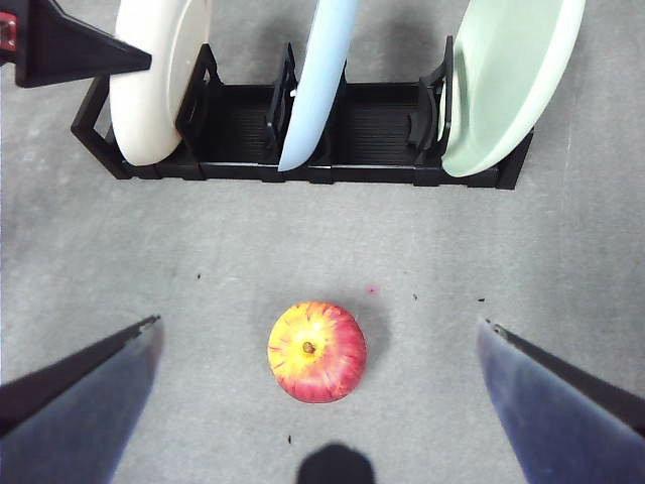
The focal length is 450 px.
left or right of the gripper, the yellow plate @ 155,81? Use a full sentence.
To center on the yellow plate @ 155,81, the arm must translate left.
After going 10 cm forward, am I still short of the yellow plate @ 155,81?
yep
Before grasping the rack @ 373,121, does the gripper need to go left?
nope
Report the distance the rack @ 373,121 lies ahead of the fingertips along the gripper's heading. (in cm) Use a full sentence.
Only counting the approach direction, the rack @ 373,121 is forward of the fingertip plane by 36.2 cm.
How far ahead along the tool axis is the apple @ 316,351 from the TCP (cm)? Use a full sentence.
The remaining forward travel before the fingers are even with the apple @ 316,351 is 14.9 cm.
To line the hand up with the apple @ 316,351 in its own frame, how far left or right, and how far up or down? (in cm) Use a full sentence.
To center the apple @ 316,351 on the tool axis, the gripper moves 0.9 cm left and 11.2 cm down.
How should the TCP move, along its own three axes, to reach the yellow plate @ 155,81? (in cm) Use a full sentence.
In the end effector's own frame, reaching the yellow plate @ 155,81 takes a move of 12.8 cm left, 6.0 cm up and 24.2 cm forward.
